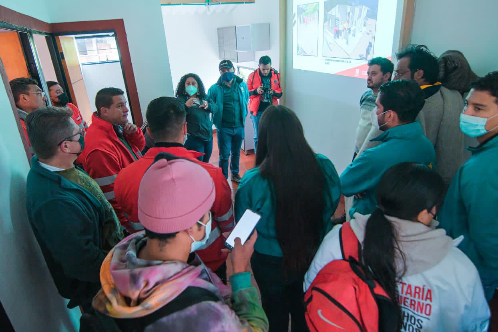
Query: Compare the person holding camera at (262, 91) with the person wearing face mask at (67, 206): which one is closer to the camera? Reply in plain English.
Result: Of the person holding camera at (262, 91) and the person wearing face mask at (67, 206), the lower depth value goes to the person wearing face mask.
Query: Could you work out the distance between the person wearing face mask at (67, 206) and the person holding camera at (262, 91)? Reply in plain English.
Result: A straight line from the person wearing face mask at (67, 206) to the person holding camera at (262, 91) would be 295 centimetres long.
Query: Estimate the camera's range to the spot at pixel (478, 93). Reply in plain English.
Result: The camera depth at the spot at pixel (478, 93) is 166 centimetres.
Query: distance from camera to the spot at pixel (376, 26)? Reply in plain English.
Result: The spot at pixel (376, 26) sits 302 centimetres from the camera.
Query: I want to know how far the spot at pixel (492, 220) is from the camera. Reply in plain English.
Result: The spot at pixel (492, 220) has a depth from the camera of 148 centimetres.
